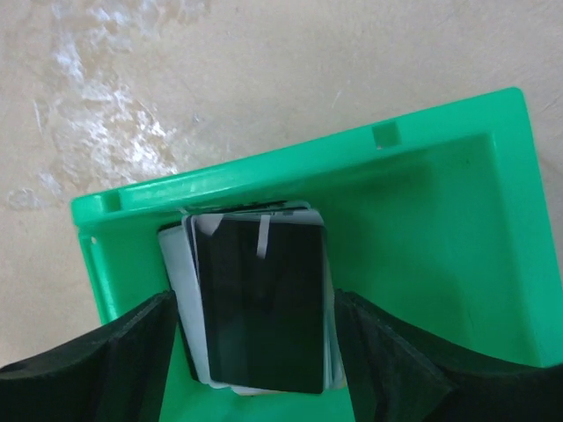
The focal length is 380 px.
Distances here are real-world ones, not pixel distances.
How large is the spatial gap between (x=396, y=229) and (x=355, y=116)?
0.057m

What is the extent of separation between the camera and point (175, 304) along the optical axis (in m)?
0.141

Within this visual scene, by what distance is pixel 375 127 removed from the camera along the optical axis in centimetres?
10.8

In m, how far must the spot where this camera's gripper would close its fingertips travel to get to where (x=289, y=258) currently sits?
0.024

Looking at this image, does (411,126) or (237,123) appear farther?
(237,123)

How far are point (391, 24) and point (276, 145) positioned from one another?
77 millimetres

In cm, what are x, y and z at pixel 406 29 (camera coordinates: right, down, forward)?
(5.8, -8.4, 17.9)

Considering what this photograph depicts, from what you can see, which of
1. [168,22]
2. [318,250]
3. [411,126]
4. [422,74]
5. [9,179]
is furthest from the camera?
[9,179]

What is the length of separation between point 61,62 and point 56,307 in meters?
0.145

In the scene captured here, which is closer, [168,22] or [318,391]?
[318,391]

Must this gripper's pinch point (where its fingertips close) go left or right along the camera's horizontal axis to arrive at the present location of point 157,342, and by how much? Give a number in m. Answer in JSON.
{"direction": "left", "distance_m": 0.027}

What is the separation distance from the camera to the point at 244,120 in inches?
7.68

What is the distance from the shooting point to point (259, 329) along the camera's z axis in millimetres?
161

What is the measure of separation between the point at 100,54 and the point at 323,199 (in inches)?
5.81

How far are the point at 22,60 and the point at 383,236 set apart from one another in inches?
9.03

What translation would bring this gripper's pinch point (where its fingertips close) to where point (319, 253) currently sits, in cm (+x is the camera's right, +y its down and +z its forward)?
(2.5, -2.1, 0.1)

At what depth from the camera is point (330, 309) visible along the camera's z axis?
0.521 ft

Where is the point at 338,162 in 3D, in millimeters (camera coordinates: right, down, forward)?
(16, -14, 111)

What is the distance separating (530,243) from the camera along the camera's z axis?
0.332 ft

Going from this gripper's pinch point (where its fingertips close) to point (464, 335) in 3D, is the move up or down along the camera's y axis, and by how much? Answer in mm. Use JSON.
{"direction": "down", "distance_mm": 20}

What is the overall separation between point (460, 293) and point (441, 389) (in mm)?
128

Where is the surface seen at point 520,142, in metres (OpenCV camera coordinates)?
(0.061, -0.017, 0.100)

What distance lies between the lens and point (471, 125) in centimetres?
10.3

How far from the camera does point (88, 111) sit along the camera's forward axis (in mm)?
211

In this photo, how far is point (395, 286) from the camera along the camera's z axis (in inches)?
7.27

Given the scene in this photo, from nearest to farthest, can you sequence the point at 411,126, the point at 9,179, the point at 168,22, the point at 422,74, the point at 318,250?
the point at 411,126 < the point at 318,250 < the point at 422,74 < the point at 168,22 < the point at 9,179

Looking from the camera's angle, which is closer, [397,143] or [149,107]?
[397,143]
